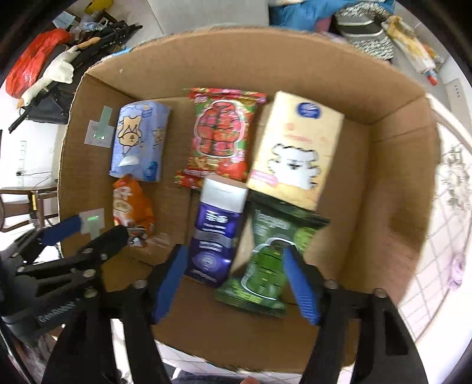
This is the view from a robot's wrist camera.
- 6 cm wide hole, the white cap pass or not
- Yes.
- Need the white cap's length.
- It comes to about 4.2 cm.
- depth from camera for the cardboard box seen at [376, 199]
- Around 14.3 cm.
